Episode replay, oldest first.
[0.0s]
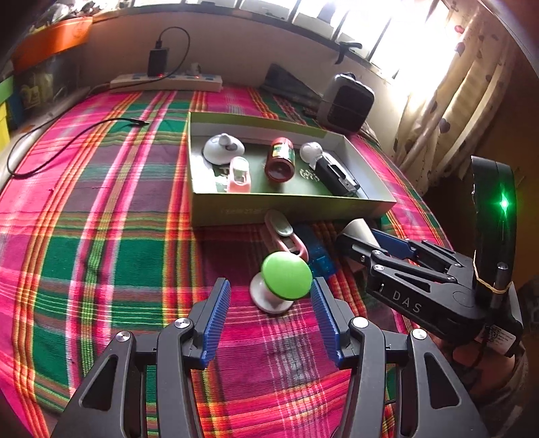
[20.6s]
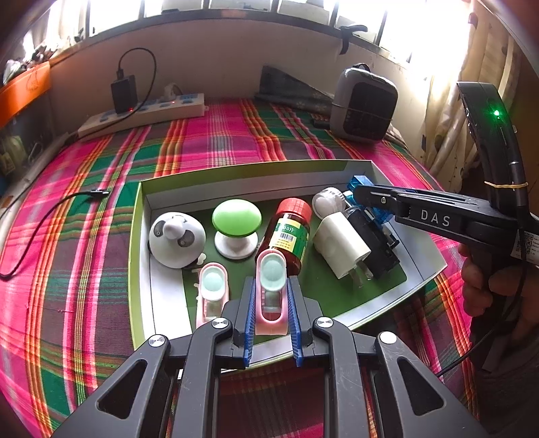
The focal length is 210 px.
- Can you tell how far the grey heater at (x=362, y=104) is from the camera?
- 266 mm or so.
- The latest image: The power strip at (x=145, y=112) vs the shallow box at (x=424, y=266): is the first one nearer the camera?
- Nope.
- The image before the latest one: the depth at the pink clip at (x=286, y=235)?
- Depth: 152 mm.
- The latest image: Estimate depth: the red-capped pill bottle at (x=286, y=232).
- 135 mm or so.
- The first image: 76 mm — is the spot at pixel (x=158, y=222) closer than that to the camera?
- Nope.
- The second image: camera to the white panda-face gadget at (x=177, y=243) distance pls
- The white panda-face gadget at (x=177, y=243) sits about 132 mm away.
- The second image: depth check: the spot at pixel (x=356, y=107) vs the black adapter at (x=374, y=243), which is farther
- The spot at pixel (x=356, y=107) is the more distant one.
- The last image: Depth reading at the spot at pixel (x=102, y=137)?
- 251 mm or so.
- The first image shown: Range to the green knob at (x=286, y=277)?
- The camera is 122 mm from the green knob at (x=286, y=277).
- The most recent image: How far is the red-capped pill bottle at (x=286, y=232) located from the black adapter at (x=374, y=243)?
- I'd say 77 mm.
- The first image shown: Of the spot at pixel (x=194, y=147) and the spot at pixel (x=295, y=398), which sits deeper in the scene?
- The more distant is the spot at pixel (x=194, y=147).
